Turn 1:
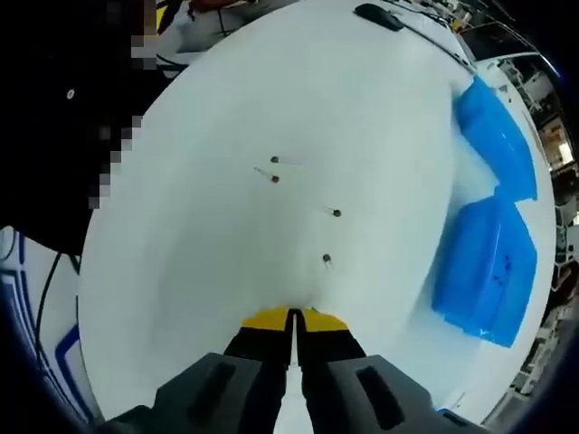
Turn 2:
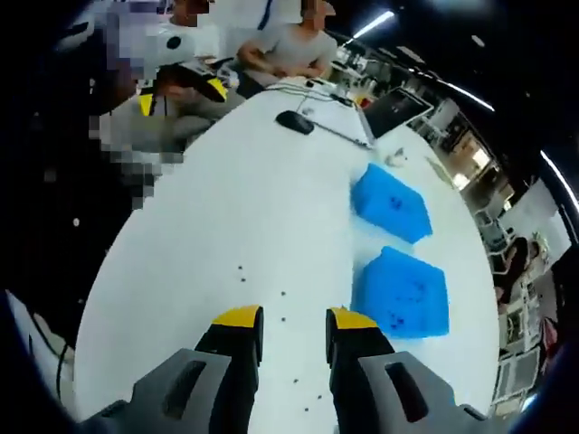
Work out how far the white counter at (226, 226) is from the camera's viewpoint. 9.4 in.
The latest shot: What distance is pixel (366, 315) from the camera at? 8.4 in.
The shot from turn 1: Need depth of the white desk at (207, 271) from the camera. 4.9 in.
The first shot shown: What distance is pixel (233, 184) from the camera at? 5.3 in.
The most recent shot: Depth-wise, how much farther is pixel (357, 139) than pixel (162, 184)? 11.1 in.
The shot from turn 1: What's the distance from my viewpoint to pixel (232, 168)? 5.3 in.
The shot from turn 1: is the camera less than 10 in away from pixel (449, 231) Yep.
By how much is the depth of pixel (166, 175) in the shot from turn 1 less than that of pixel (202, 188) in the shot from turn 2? 4.8 in.
